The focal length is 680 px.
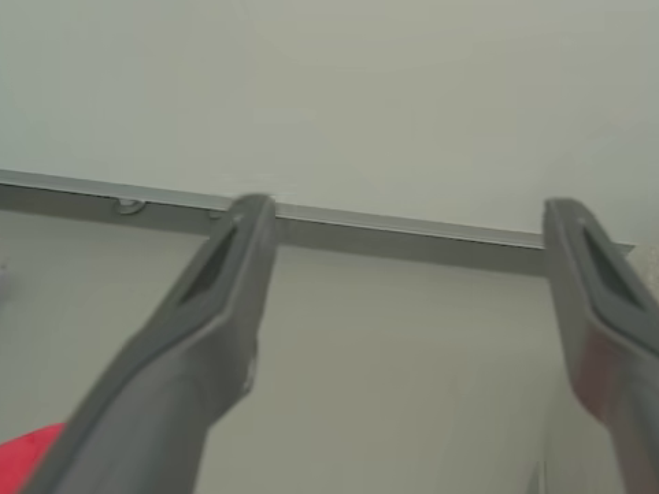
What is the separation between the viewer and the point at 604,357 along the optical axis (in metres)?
0.082

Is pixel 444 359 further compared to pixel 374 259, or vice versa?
pixel 374 259

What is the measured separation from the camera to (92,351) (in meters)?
0.690

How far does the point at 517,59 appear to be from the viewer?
0.573m

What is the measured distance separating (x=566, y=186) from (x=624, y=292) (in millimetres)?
600

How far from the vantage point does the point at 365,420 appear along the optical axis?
63.0cm

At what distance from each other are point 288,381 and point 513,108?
0.333 meters

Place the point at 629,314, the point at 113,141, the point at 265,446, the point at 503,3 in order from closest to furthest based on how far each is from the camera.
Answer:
the point at 629,314
the point at 503,3
the point at 265,446
the point at 113,141

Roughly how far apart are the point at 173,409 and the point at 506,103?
1.885 ft

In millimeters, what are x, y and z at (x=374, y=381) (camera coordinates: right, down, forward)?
(44, 127, 660)

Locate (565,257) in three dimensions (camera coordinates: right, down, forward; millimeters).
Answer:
(33, 2, 94)

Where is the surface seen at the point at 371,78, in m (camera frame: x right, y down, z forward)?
(0.039, -0.156, 0.611)

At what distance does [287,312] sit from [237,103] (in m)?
0.224

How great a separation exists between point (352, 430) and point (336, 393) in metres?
0.041

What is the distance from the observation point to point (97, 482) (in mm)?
69

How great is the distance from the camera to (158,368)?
0.081m

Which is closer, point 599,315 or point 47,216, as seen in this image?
point 599,315

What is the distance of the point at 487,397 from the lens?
2.112 ft

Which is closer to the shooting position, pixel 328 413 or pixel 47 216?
pixel 328 413

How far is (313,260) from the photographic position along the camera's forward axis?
779mm

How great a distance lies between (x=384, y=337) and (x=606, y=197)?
264mm

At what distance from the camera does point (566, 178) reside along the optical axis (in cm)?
64.5

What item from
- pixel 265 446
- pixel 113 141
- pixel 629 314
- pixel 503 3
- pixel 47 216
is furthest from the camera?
pixel 47 216
